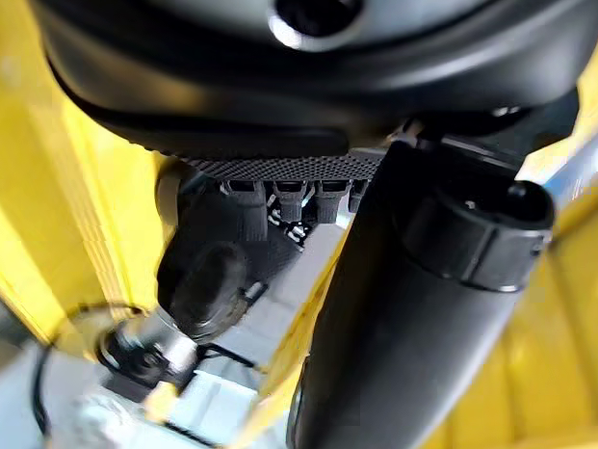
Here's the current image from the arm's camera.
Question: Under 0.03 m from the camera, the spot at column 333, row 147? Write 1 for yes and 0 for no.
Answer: 0

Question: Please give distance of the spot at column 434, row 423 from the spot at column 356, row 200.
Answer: 0.101 m

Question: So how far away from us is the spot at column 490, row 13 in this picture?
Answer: 0.038 m

